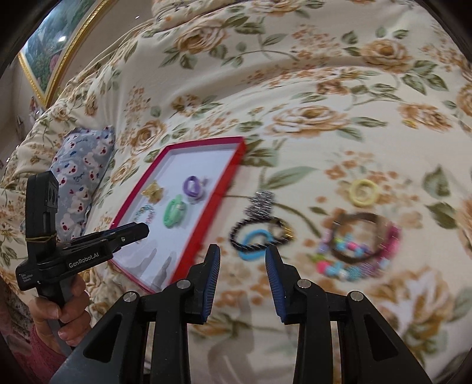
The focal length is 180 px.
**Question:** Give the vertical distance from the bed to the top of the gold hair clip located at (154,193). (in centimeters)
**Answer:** 3.3 centimeters

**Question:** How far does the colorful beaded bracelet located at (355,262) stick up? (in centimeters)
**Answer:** 2.1 centimeters

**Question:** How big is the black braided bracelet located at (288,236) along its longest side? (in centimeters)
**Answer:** 7.5 centimeters

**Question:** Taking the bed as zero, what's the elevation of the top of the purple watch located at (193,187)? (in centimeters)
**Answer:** 2.0 centimeters

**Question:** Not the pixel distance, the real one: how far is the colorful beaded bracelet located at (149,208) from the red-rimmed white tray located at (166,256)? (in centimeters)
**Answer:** 12.9 centimeters

